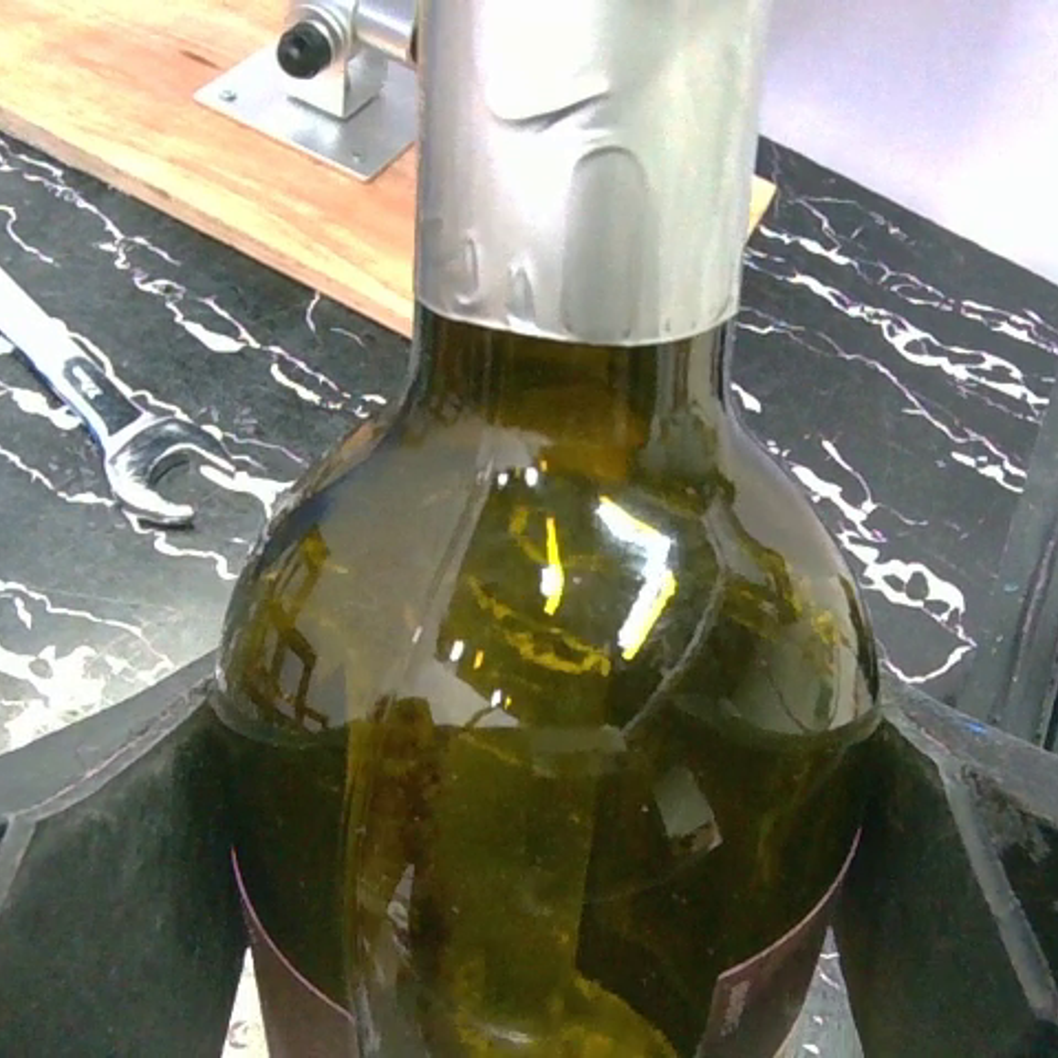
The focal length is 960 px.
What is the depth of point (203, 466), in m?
0.365
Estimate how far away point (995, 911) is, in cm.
8.3
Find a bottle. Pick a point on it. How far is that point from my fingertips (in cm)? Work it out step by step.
Where the fingertips would meet: at (540, 652), depth ≈ 14.9 cm
Bottle: at (549, 666), depth ≈ 8.2 cm
Ahead = object depth - fingertip depth = 8.2 - 14.9 = -6.7 cm
Right of the fingertips ≈ 0.2 cm
Down from the fingertips ≈ -0.7 cm
Total distance = sqrt(ahead^2 + right^2 + down^2) = sqrt((-6.7)^2 + 0.2^2 + (-0.7)^2) = 6.7 cm
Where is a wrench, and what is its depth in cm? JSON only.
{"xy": [148, 441], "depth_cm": 36.1}
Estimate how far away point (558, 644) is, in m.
0.083
